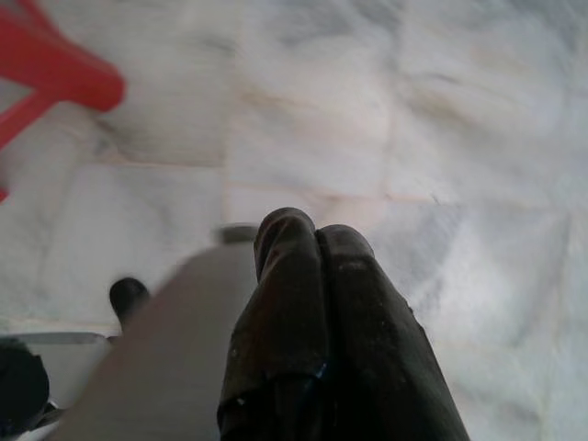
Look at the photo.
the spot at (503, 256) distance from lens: 25 inches
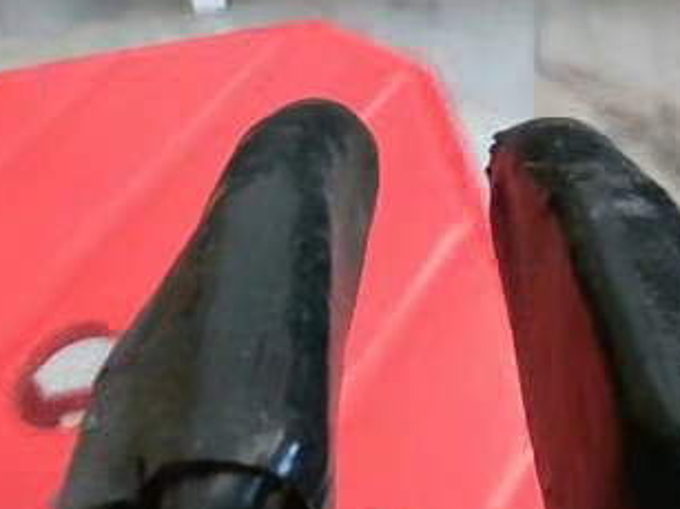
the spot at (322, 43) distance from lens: 13 inches
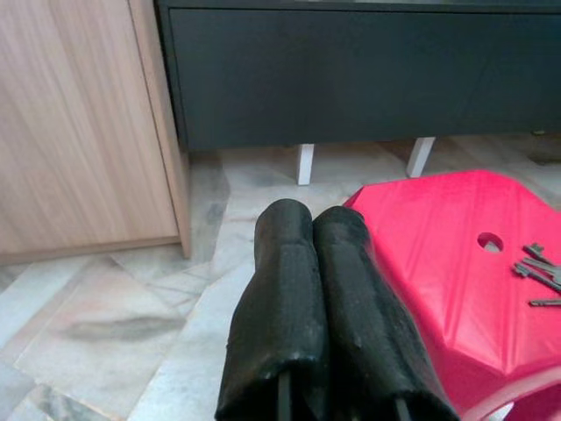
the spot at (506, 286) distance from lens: 14 inches
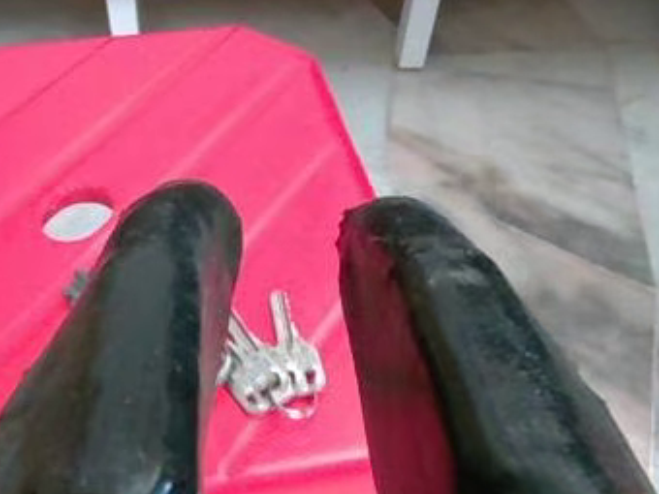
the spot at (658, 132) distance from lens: 43 inches
